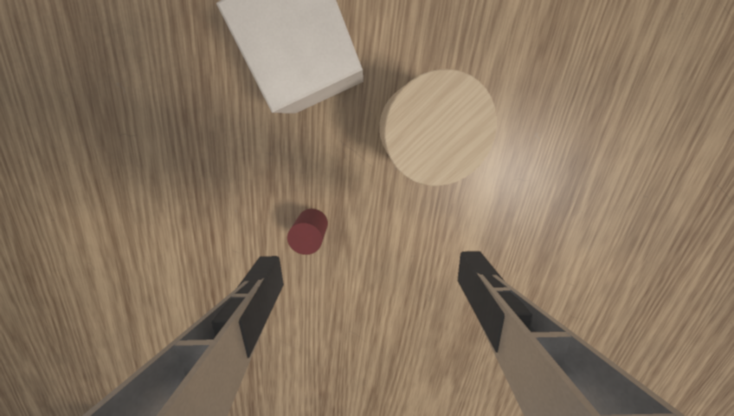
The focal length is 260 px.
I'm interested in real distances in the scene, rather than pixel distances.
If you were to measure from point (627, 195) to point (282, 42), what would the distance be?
0.839 ft

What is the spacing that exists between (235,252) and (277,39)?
16.0 cm

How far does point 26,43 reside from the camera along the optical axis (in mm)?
163

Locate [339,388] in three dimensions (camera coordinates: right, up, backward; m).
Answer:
(-0.027, -0.182, -0.264)

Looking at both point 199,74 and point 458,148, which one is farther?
point 199,74

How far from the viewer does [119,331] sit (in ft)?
0.782

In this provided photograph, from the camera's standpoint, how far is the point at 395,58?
0.166m

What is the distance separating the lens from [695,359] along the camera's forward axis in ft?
0.830

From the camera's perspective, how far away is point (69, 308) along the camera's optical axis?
22.9 centimetres

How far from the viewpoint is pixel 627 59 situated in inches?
6.57

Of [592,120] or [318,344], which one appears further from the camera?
[318,344]

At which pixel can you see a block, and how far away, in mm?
(293, 49), 121 mm

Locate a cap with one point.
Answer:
(307, 231)

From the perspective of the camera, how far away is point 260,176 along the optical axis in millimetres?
191

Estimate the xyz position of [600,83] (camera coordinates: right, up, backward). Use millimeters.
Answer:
(153, 81, -172)

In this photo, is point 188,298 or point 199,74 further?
point 188,298

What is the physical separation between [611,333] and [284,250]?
0.305m

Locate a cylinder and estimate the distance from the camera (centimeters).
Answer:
[439,126], 13.0 centimeters

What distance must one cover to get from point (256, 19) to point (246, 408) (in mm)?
340

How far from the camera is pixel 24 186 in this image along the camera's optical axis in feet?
0.633
